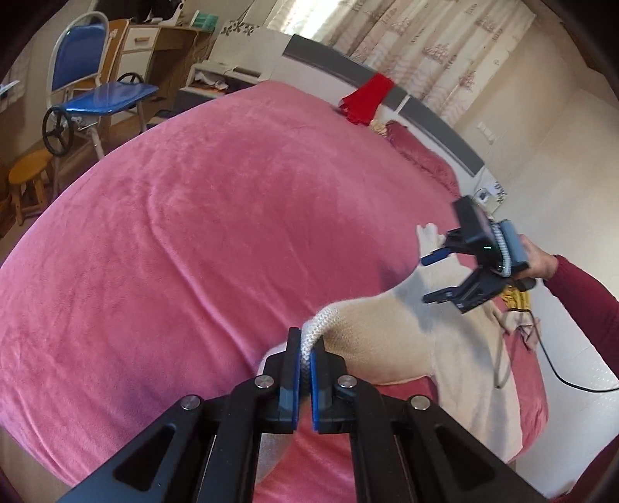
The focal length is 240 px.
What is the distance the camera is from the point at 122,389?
0.141 metres

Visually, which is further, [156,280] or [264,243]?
[264,243]

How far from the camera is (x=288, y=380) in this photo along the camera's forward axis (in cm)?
8.3

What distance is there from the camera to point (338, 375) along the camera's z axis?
8.8cm

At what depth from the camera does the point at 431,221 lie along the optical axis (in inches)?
27.67

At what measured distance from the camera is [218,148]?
0.393 metres

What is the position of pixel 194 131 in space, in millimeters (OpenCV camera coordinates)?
(-231, -286, 401)

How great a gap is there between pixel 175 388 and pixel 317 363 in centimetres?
15.2

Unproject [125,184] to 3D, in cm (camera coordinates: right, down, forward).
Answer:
(-25.5, -11.9, 25.2)

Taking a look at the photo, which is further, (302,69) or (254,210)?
(302,69)

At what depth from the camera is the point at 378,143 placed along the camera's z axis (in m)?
1.121

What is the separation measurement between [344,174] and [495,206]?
2165mm

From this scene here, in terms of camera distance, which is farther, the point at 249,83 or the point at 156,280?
the point at 249,83

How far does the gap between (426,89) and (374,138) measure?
31.77 inches

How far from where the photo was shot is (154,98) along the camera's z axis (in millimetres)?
1332

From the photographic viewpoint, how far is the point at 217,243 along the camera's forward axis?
27.0cm

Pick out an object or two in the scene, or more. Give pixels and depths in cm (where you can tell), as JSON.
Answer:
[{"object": "cream garment", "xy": [391, 329]}, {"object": "pink bed", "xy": [201, 216], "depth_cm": 28.2}]

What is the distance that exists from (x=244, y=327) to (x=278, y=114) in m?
0.751
